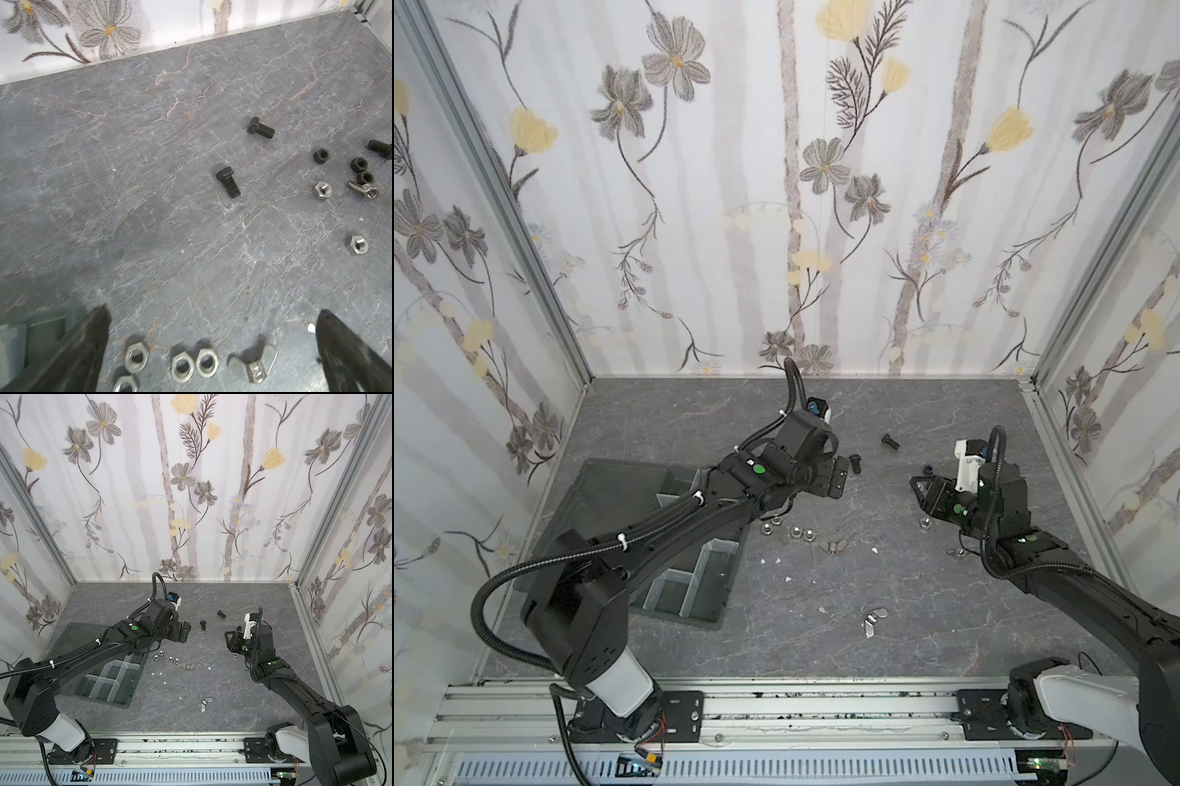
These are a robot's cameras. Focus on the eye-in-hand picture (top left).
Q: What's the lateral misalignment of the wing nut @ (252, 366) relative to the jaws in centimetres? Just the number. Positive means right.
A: 4.5
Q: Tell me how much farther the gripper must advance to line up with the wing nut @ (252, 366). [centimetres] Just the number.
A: 7.0
